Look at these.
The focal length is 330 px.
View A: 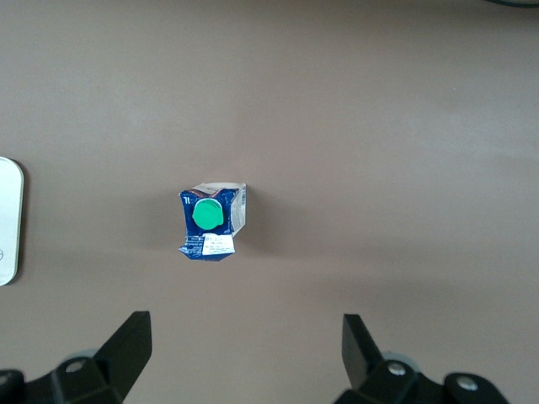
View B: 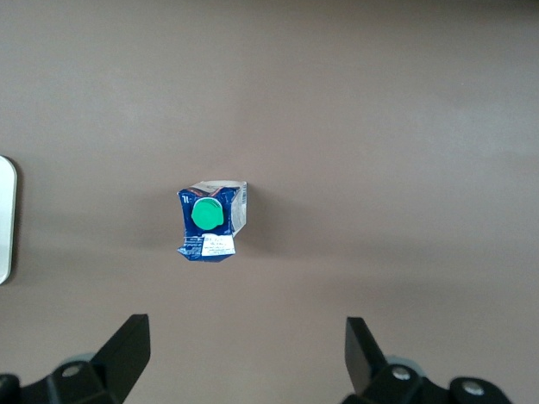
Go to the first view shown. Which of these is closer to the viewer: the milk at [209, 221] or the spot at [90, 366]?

The spot at [90, 366].

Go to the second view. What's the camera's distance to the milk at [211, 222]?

34.5 cm.

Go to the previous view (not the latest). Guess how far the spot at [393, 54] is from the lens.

52.7 cm.

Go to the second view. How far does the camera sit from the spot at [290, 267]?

56.2 cm.

